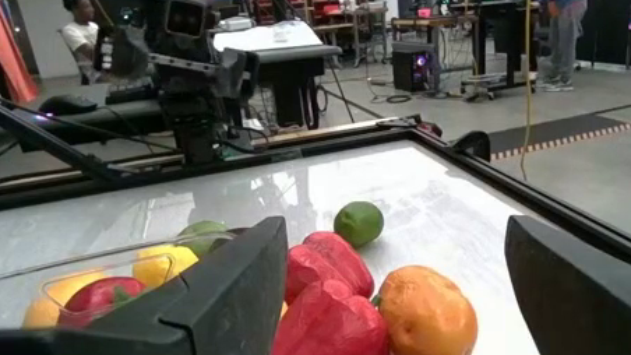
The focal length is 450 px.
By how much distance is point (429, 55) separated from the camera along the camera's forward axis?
5315mm

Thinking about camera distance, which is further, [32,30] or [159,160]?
[32,30]

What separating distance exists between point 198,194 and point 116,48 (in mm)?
251

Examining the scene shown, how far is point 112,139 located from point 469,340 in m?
1.042

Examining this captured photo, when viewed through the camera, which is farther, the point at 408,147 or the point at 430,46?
the point at 430,46

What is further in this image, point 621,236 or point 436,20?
point 436,20

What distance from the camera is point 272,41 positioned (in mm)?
1319

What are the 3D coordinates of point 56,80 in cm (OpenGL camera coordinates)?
(-282.8, 107.0, -517.0)

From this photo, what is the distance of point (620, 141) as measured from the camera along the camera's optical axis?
3.408 metres

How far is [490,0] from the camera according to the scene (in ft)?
15.707

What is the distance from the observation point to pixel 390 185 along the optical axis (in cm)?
65.4

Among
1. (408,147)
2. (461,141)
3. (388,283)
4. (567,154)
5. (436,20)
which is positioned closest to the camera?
(388,283)

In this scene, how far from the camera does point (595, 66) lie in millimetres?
5892

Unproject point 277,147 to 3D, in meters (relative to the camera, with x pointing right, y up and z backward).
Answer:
(-0.072, 0.059, -0.891)

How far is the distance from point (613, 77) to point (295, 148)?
5872 millimetres

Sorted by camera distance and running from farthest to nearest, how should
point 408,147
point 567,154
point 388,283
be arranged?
point 567,154, point 408,147, point 388,283

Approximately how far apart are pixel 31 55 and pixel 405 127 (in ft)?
18.498

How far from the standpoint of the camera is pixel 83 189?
75.8 cm

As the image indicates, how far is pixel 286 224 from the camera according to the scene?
0.570m

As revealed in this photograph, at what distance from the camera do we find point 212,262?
84 mm

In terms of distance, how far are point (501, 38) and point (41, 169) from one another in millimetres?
5218

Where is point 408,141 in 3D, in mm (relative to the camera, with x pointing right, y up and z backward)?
(177, 68, -852)

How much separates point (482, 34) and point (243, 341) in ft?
18.305
